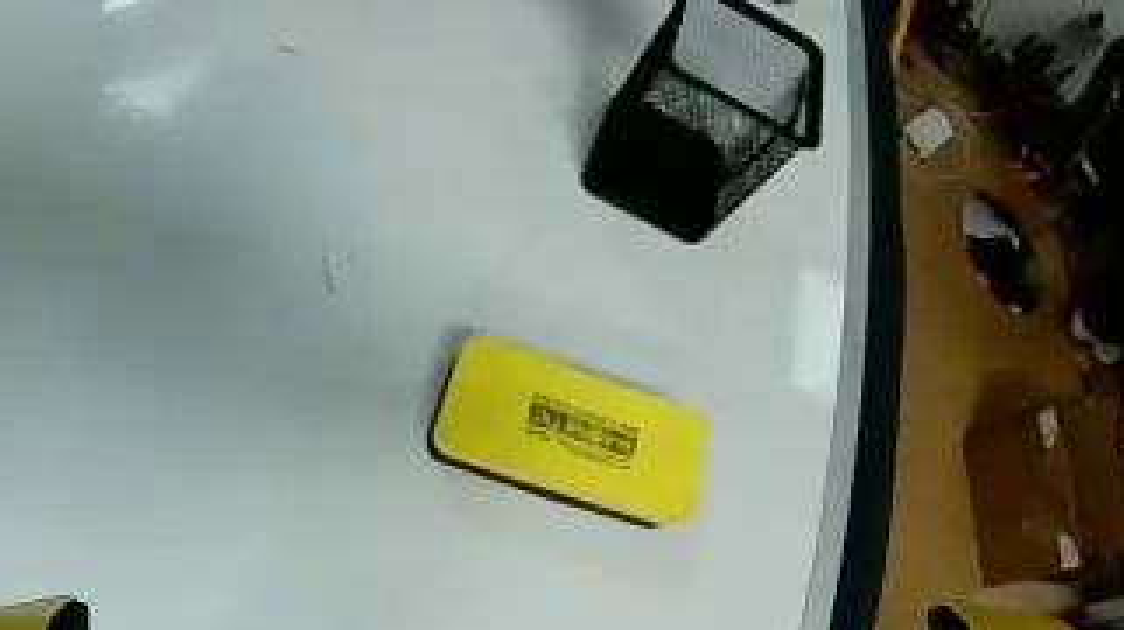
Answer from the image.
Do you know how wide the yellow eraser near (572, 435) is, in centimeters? 5.0 cm
